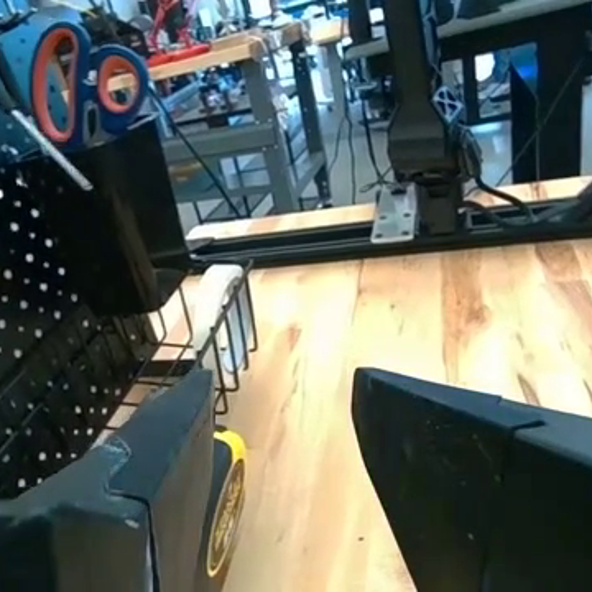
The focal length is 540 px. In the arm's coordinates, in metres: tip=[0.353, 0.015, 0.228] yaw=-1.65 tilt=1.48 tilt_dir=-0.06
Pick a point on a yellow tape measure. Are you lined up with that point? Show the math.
Yellow tape measure: at (227, 492)
Where the gripper would land if lowered vertically: below the image
Error right in the image ≈ -0.054 m
Error up in the image ≈ 0.110 m
Image right, in the arm's axes = (cos(yaw), sin(yaw)) = (cos(-1.65), sin(-1.65)) = (-0.079, -0.997)
Image up, in the arm's axes = (-sin(yaw), cos(yaw)) = (0.997, -0.079)
Move = error right × image right + error up × image up = -0.054 × (-0.079, -0.997) + 0.110 × (0.997, -0.079) = (0.114, 0.045) m
Target = tip + move = (0.353, 0.015) + (0.114, 0.045) = (0.467, 0.060) m
Length of the move = √(0.114² + 0.045²) = 0.123 m
Lined up (within 0.02 m)? 0.123 ≥ 0.02, so no
